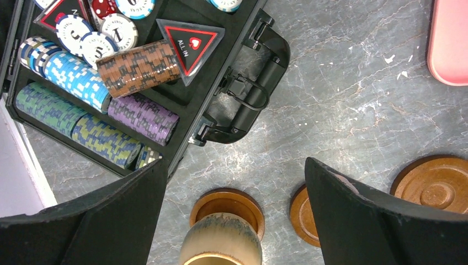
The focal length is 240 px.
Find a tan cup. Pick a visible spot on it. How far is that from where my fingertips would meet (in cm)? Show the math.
Where the fingertips would meet: pixel (234, 163), depth ≈ 14.9 cm
Tan cup: pixel (221, 242), depth ≈ 26.3 cm
Forward = object depth − fingertip depth = 26.3 − 14.9 = 11.4 cm
Right of the fingertips ≈ -1.6 cm
Down from the fingertips ≈ 10.2 cm
Distance = √(forward² + right² + down²) = √(11.4² + (-1.6)² + 10.2²) = 15.4 cm
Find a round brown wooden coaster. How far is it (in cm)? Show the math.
Position in the image: (224, 200)
Opposite edges: (195, 204), (264, 218)
Span in pixels = √((264 − 195)² + (218 − 204)²) = 70 px
Actual span ≈ 9.9 cm
Depth = focal length × actual span / span in pixels = 240 × 9.9 / 70 = 33.9 cm
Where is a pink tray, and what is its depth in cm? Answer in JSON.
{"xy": [447, 55], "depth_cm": 26.3}
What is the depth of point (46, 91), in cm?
26.3
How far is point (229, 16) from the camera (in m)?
0.23
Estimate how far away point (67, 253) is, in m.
0.06
